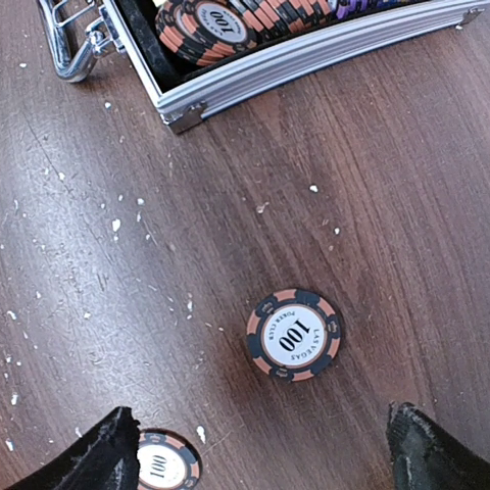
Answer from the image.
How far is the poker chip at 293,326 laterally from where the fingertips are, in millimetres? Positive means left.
-13
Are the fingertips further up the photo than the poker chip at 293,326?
no
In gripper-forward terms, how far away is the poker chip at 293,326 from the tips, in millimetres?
54
